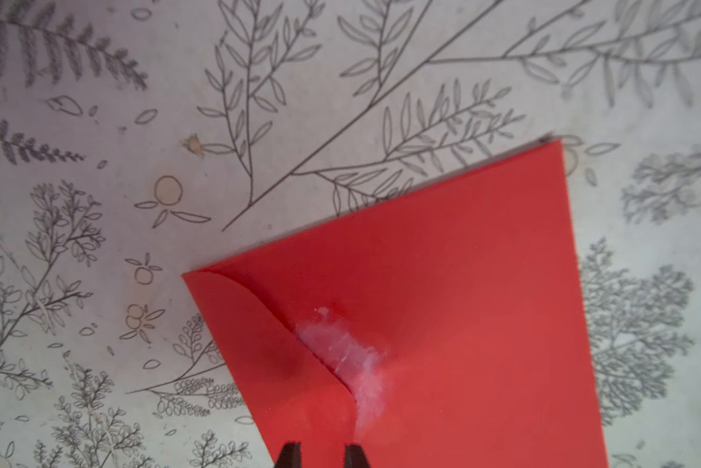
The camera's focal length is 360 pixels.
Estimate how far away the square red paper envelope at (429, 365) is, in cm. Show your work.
Physical size ≈ 10.6 cm
Edge pixels: (258, 427), (582, 311)
Size in the image = sqrt((582 - 258)^2 + (427 - 311)^2) = 344 px
Depth = focal length * physical size / size in the image = 360 * 10.6 / 344 = 11.1 cm
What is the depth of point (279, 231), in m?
0.100
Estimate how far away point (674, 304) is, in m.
0.098
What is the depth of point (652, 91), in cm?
8.3
